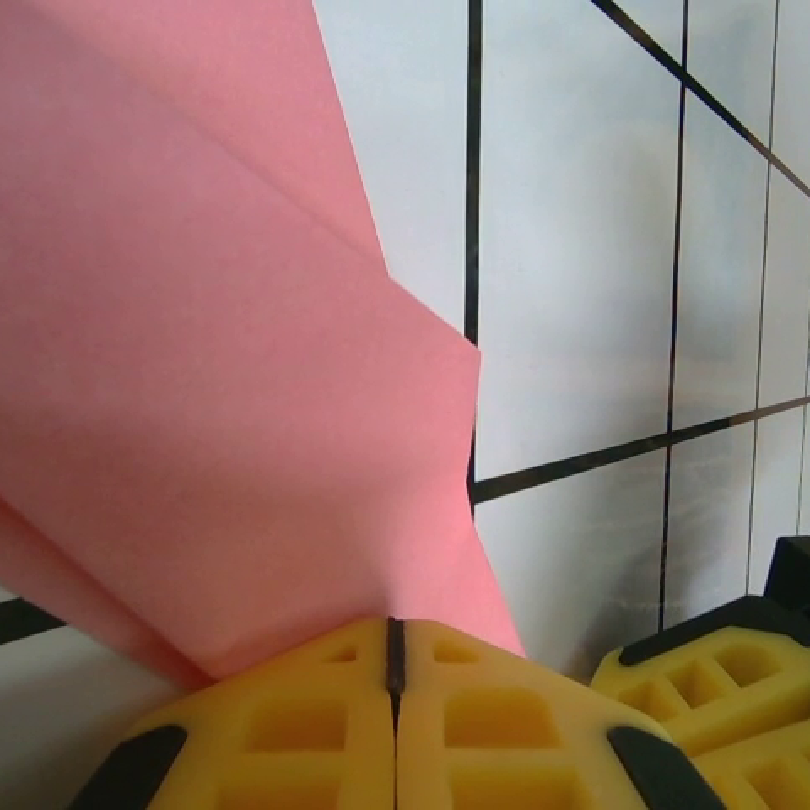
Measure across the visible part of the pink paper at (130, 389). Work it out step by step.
True span: about 4.7 cm
Endpoints: (24, 515), (294, 197)
Apparent span = sqrt((294 - 24)^2 + (515 - 197)^2) = 417 px
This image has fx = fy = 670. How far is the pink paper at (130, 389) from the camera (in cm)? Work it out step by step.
Distance = focal length * true span / apparent span = 670 * 4.7 / 417 = 7.6 cm
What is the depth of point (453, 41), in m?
0.10
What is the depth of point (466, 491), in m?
0.11
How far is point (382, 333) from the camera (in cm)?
9.5
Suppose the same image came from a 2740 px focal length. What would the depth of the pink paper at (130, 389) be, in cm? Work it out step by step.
Distance = focal length * true span / apparent span = 2740 * 4.7 / 417 = 30.9 cm
